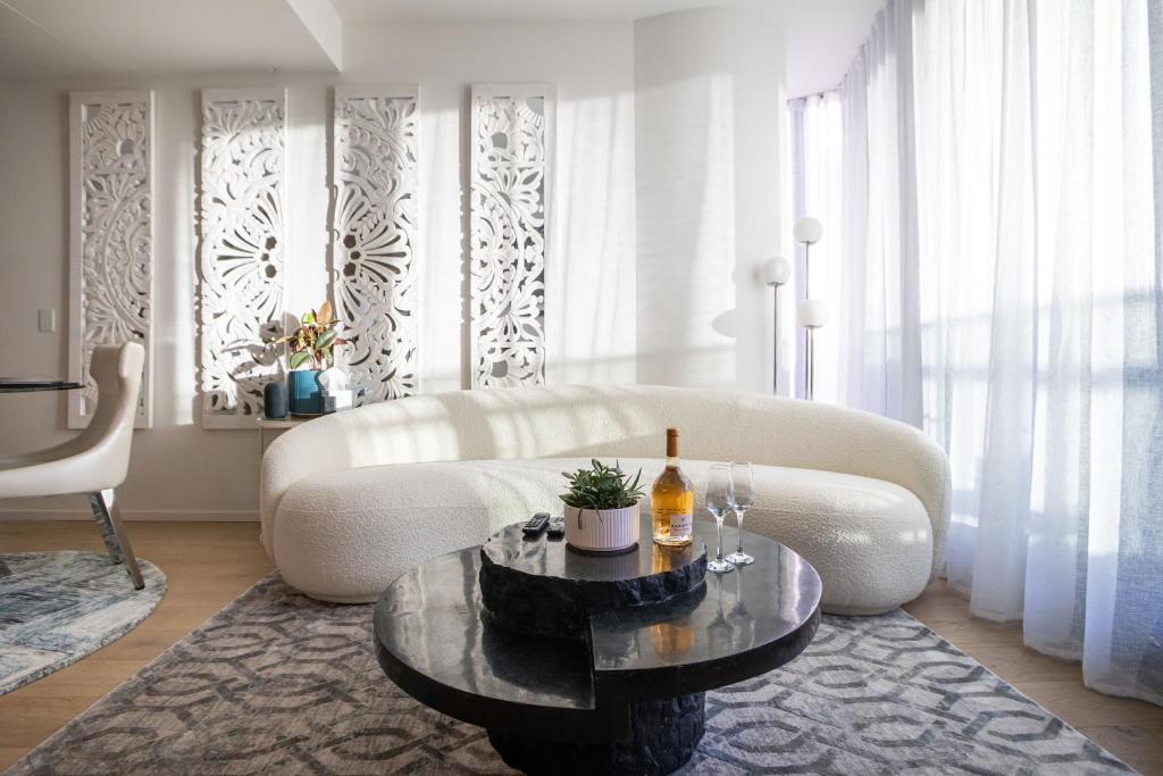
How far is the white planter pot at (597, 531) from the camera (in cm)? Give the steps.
Edges: (564, 529), (640, 527)
True span: about 17.1 cm
Span in the image = sqrt((640 - 564)^2 + (529 - 527)^2) = 76 px
Focal length: about 680 px
Distance = focal length * true span / span in the image = 680 * 17.1 / 76 = 153.0 cm
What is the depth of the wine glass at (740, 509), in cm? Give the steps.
Edges: (740, 463), (740, 566)
True span: about 24.2 cm
Span in the image = 566 - 463 = 103 px
Distance = focal length * true span / span in the image = 680 * 24.2 / 103 = 159.8 cm
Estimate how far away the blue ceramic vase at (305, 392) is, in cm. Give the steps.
Edges: (305, 369), (305, 416)
True span: about 24.4 cm
Span in the image = 416 - 369 = 47 px
Distance = focal length * true span / span in the image = 680 * 24.4 / 47 = 353.0 cm
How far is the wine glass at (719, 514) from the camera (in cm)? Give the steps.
Edges: (718, 464), (721, 574)
True span: about 25.8 cm
Span in the image = sqrt((721 - 718)^2 + (574 - 464)^2) = 110 px
Distance = focal length * true span / span in the image = 680 * 25.8 / 110 = 159.5 cm
